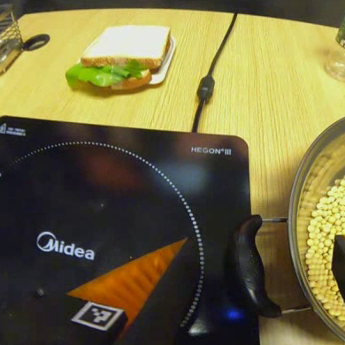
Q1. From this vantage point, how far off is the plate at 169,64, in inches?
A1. 14.9

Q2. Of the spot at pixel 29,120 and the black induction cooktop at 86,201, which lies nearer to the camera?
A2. black induction cooktop at 86,201

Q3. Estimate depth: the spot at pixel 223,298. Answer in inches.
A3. 6.3

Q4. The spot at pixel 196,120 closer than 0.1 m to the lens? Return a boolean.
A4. False

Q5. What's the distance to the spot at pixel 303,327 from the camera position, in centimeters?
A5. 17.9

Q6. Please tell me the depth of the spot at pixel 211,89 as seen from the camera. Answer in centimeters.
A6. 31.7

